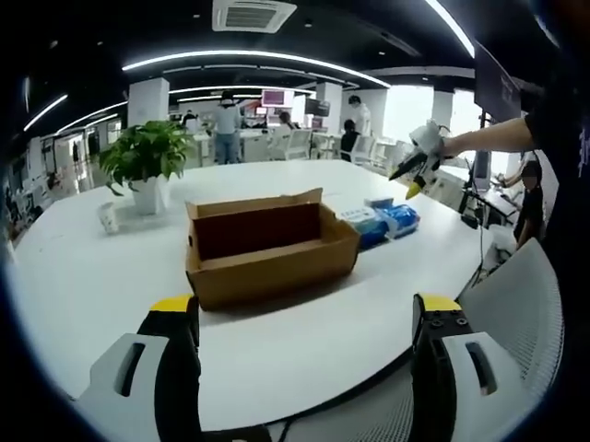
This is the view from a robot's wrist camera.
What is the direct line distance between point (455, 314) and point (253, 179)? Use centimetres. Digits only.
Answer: 88.0
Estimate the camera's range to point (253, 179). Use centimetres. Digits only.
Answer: 86.5
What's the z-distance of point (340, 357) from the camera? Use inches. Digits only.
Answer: 8.4
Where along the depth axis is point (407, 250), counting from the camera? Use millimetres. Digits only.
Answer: 447
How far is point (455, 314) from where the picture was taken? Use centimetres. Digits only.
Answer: 6.8
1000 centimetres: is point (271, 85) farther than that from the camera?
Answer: nope
